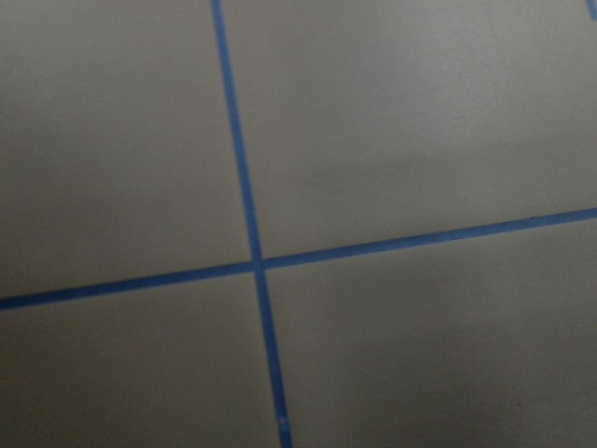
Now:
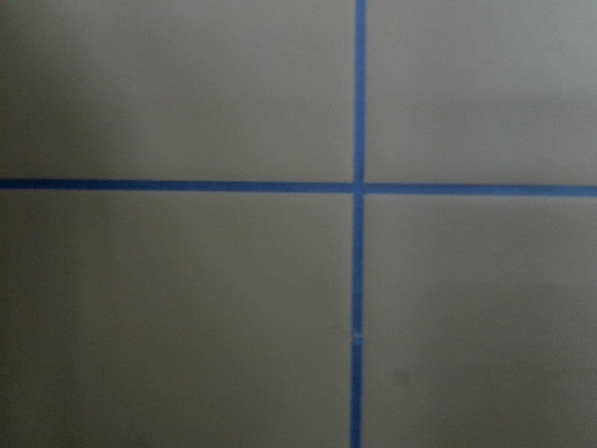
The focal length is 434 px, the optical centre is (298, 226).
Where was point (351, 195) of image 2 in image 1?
[251, 274]
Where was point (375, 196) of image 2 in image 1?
[276, 270]
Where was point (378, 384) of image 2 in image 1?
out of view
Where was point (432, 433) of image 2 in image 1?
out of view
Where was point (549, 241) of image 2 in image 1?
[444, 284]
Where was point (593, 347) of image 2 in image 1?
[509, 379]
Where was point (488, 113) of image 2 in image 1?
[364, 177]
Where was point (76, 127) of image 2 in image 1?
out of view
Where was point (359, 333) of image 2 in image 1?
[285, 418]
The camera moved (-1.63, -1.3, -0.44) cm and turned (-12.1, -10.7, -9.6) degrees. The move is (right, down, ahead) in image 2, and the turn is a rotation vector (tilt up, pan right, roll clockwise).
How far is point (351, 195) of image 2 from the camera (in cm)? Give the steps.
In image 1: (251, 274)
Lens distortion: small
With the camera's turn undone = (251, 274) rotated by (12.1, 10.7, 9.6) degrees = (333, 180)
Shift in x = 333 - 351 = -18 px
Pixels from centre = 333 - 298 = 35 px
Depth = (focal length · move right - pixels from centre · move ahead) / shift = (434 · (-1.63) - 35 · (-0.44)) / (-18) = (-707.42 - (-15.4)) / (-18) = -692.02 / (-18) = 38.4 cm
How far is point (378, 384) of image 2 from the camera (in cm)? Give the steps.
In image 1: out of view, so can't triangulate
Estimated depth ≈ 39.2 cm
